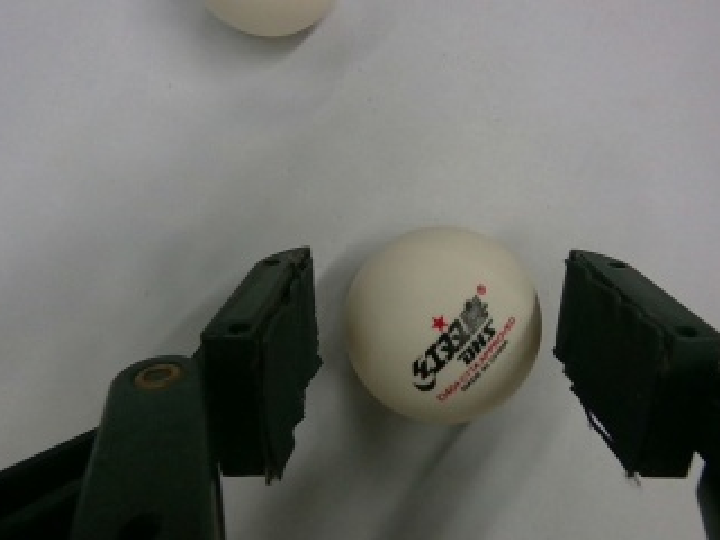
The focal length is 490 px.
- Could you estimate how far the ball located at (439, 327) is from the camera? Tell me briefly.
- About 8.3 cm.
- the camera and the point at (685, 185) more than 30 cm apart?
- no
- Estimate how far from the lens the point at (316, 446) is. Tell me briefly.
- Around 11.5 cm.
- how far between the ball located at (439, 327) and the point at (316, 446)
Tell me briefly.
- The distance is about 5.1 cm.
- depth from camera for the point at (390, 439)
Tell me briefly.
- 11.6 cm.
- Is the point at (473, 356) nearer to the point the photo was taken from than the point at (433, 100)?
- yes
